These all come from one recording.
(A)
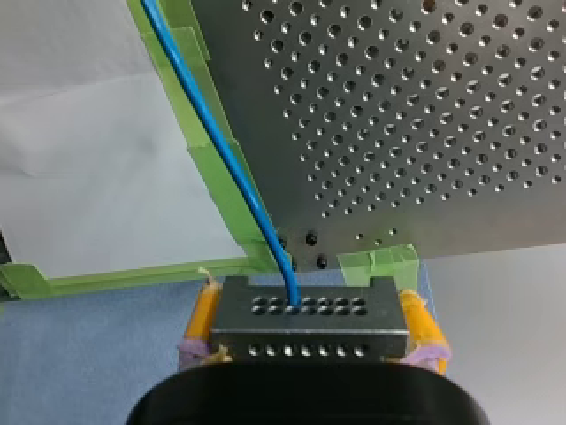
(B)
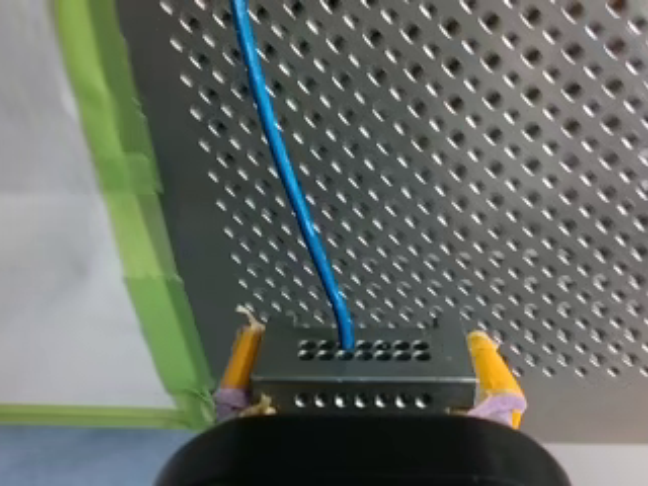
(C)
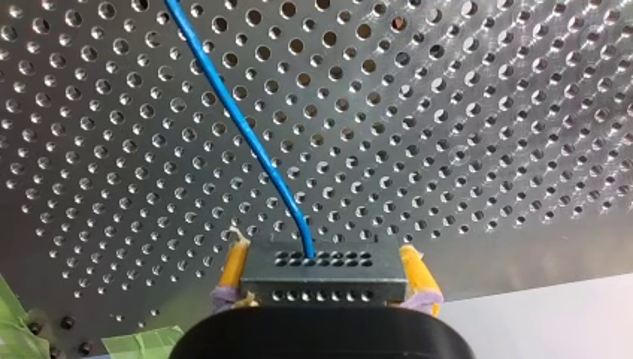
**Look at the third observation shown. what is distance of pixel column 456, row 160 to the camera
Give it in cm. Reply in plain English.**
Around 30.2 centimetres.

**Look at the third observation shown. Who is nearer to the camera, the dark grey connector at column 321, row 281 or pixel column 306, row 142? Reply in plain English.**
The dark grey connector at column 321, row 281 is nearer the lens.

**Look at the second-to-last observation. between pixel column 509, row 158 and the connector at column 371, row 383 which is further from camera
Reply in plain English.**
The more distant is pixel column 509, row 158.

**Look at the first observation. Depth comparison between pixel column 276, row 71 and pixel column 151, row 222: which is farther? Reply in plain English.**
I think pixel column 151, row 222.

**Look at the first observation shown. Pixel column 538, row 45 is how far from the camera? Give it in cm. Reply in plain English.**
Looks like 33.7 centimetres.

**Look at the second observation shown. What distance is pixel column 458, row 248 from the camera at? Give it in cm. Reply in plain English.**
37.3 centimetres, roughly.

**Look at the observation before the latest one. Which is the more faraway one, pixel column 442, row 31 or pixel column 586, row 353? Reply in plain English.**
The farther one is pixel column 586, row 353.

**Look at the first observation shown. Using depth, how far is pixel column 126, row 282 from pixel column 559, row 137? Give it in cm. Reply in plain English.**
Approximately 43.6 centimetres.

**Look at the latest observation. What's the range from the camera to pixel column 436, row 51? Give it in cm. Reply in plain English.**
The depth is 27.1 centimetres.

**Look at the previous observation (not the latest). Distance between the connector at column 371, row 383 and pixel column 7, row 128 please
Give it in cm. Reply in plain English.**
Around 38.6 centimetres.

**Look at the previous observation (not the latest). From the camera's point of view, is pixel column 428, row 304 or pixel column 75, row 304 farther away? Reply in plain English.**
pixel column 75, row 304

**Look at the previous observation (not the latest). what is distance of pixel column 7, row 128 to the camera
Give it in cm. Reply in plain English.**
Maybe 41.3 centimetres.

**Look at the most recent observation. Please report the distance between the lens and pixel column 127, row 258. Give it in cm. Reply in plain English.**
It's roughly 33.9 centimetres from the lens.

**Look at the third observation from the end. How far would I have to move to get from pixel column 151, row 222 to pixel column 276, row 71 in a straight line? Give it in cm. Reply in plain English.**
Straight line: 20.5 centimetres.

